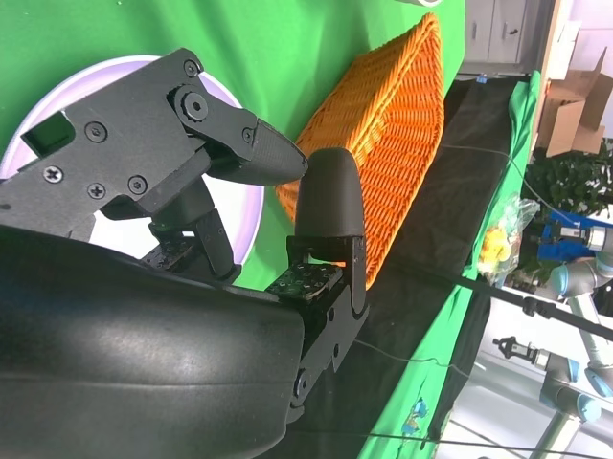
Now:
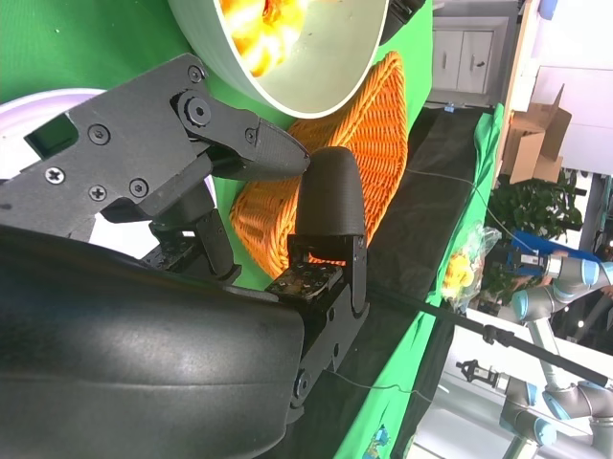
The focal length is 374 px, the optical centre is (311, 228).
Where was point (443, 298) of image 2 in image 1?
[480, 273]
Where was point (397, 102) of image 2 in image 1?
[433, 67]
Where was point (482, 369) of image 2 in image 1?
[520, 346]
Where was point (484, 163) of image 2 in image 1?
[520, 134]
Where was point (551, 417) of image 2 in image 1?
[594, 394]
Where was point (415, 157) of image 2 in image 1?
[447, 130]
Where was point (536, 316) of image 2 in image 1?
[578, 291]
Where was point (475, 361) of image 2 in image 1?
[513, 338]
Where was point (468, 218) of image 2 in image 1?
[504, 191]
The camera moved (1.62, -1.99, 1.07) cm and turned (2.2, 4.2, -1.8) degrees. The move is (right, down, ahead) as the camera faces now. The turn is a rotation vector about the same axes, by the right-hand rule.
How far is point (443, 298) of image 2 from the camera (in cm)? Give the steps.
In image 1: (480, 273)
Lens distortion: small
Without the rotation = (480, 273) rotated by (-2.2, -4.2, 1.8) degrees = (447, 291)
Parallax in y = 291 - 298 = -7 px, too small to triangulate
Depth by eye ≈ 111.0 cm
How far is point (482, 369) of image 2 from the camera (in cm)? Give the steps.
In image 1: (520, 346)
Lens distortion: small
Without the rotation = (520, 346) rotated by (-2.2, -4.2, 1.8) degrees = (484, 363)
Parallax in y = 363 - 369 = -6 px, too small to triangulate
Depth by eye ≈ 139.9 cm
